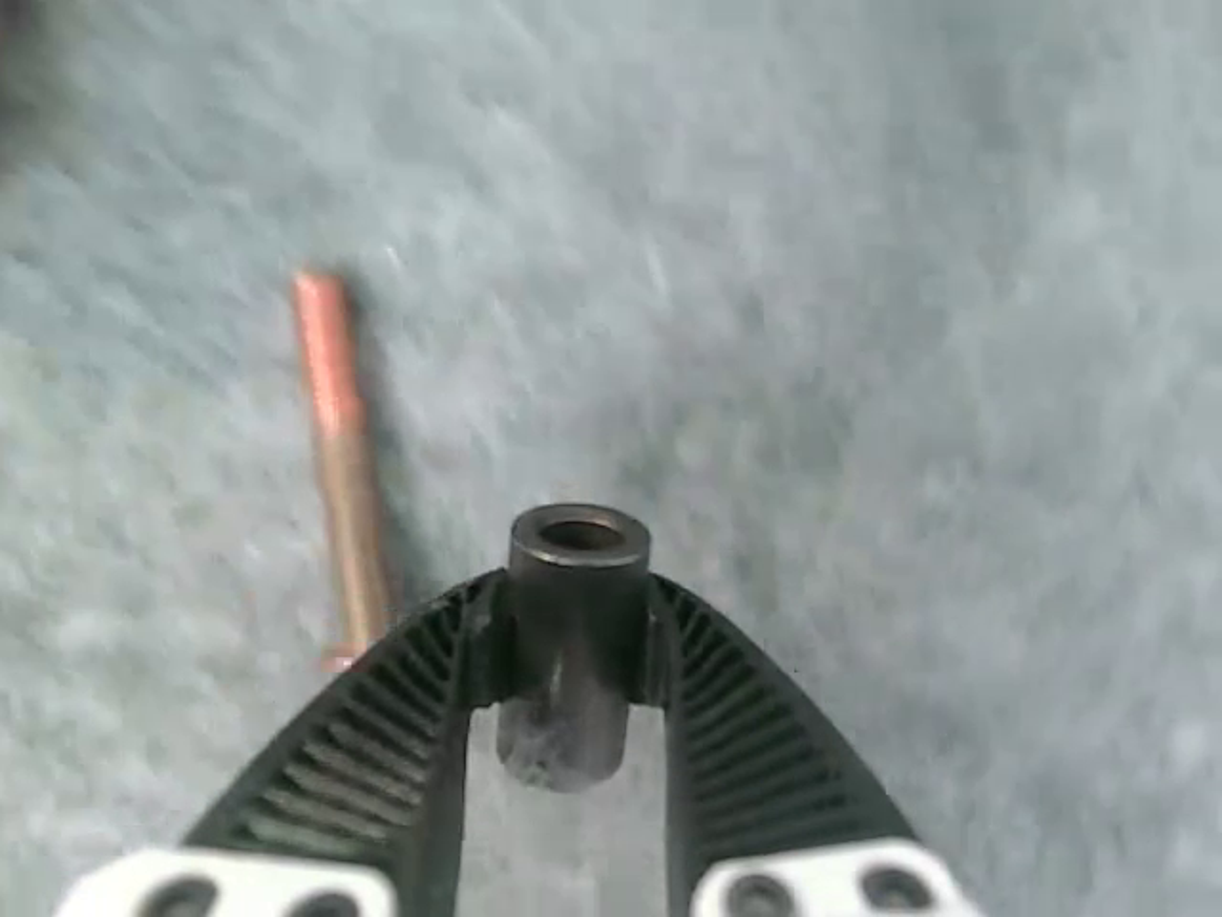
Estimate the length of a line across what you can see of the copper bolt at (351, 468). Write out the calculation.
True size ≈ 1.0 cm
Endpoints: (318, 472), (373, 467)
Apparent size = sqrt((373 - 318)^2 + (472 - 467)^2) = 55 px
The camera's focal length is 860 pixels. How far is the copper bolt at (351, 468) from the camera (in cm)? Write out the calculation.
Depth = focal length * true size / apparent size = 860 * 1.0 / 55 = 15.6 cm
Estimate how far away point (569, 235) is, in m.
0.163
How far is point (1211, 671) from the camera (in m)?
0.182
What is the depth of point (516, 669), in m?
0.111
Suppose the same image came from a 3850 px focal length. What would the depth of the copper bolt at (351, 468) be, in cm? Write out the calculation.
Depth = focal length * true size / apparent size = 3850 * 1.0 / 55 = 70.0 cm
